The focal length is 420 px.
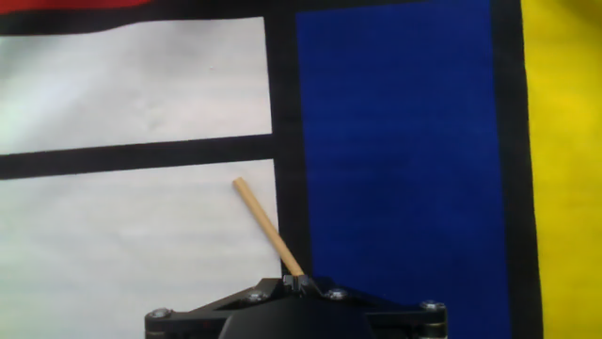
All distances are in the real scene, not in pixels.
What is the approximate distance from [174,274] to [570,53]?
37.4cm

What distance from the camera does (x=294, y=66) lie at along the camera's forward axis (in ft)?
1.162

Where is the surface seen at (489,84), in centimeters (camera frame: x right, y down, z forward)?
(15.2, -6.7, 35.1)

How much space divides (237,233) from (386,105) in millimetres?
163

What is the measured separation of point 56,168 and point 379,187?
26.9cm

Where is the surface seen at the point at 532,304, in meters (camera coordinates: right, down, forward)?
(0.188, 0.114, 0.350)

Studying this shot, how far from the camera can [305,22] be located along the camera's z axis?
0.354 m

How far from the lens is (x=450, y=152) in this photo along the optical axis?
0.351 metres

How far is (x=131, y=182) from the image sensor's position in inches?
13.99

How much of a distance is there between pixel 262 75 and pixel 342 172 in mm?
105

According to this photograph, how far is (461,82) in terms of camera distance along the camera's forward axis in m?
0.351

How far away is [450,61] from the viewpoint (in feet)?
1.152

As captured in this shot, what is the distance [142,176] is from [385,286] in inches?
8.70

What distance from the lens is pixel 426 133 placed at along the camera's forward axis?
1.154 feet

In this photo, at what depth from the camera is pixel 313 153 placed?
0.354m

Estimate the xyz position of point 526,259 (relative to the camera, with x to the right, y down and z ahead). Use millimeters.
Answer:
(182, 77, 350)

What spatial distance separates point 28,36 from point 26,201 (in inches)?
5.39

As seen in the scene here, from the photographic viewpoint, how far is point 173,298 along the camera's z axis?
354 millimetres
